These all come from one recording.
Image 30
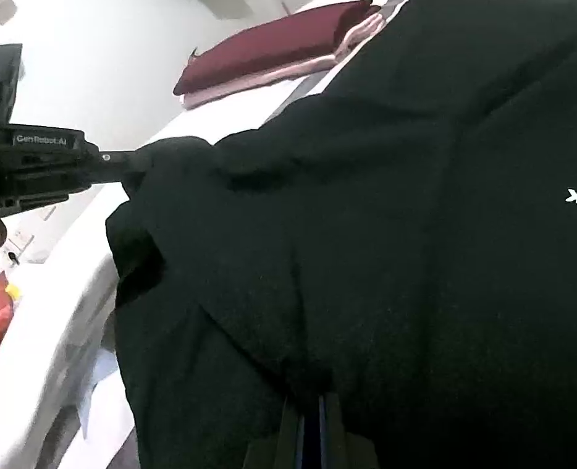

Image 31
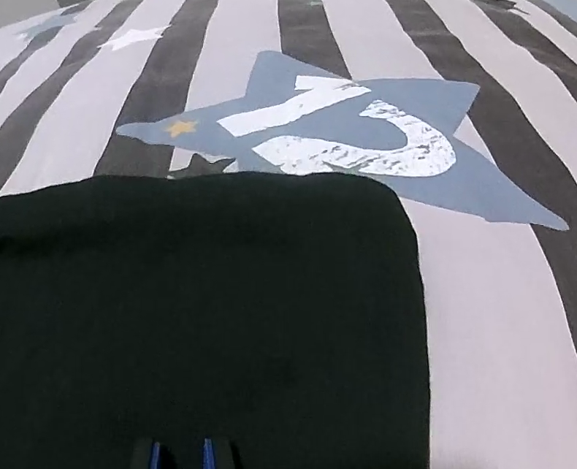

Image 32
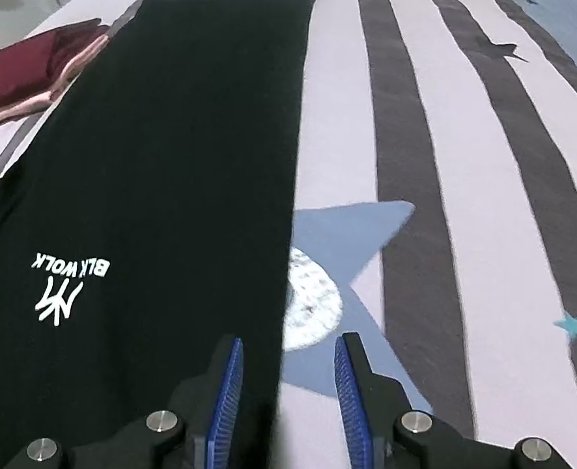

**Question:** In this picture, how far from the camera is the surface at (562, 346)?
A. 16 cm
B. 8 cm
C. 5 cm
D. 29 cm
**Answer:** A. 16 cm

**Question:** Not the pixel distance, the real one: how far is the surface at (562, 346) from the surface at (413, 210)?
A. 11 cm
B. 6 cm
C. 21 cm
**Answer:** A. 11 cm

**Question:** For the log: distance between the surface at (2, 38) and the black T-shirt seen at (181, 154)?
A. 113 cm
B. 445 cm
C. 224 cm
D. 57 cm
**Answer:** C. 224 cm

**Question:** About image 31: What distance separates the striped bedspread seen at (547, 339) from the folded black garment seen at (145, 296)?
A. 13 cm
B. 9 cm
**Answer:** A. 13 cm

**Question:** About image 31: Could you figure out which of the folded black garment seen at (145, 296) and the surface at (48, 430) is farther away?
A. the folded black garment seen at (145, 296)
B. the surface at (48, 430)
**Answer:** A. the folded black garment seen at (145, 296)

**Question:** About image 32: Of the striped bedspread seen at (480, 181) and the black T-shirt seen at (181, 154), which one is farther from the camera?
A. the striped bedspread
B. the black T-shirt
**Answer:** B. the black T-shirt

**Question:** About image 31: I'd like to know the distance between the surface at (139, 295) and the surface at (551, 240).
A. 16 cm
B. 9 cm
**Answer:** A. 16 cm

